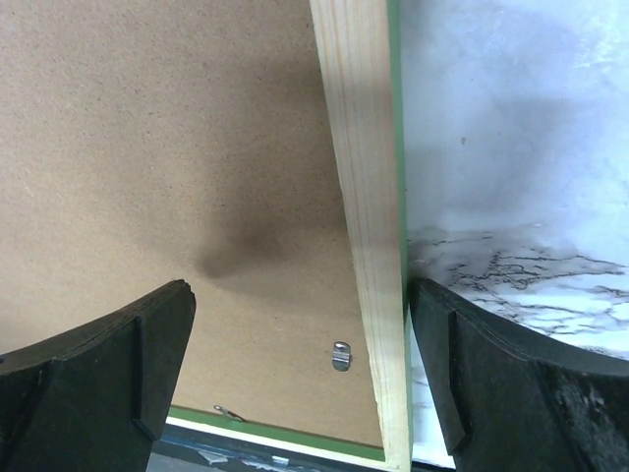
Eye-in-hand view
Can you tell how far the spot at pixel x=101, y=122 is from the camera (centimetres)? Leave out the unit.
13.1
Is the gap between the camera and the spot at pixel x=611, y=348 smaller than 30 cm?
Yes
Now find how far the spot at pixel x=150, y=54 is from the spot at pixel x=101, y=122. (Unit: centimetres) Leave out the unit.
3.8
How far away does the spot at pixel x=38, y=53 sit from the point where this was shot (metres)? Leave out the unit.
0.118
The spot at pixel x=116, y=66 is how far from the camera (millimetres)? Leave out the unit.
114
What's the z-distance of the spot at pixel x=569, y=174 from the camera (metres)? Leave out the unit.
0.105
